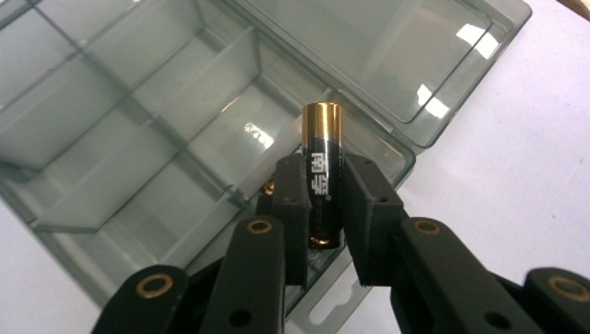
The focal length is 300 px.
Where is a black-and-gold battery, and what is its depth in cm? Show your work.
Location: (322, 114)
Endpoints: (322, 103), (322, 248)
Apparent size = 248 − 103 = 145 px
Real size ≈ 4.2 cm
Distance = focal length × real size ÷ apparent size = 300 × 4.2 ÷ 145 = 8.7 cm
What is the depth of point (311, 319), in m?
0.152
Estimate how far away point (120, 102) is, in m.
0.176
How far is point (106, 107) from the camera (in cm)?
17.2
